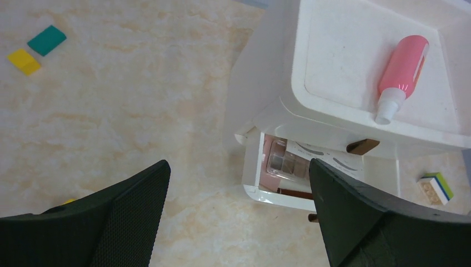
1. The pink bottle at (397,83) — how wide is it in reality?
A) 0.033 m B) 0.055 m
A)
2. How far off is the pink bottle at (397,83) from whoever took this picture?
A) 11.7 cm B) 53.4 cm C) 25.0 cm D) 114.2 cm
C)
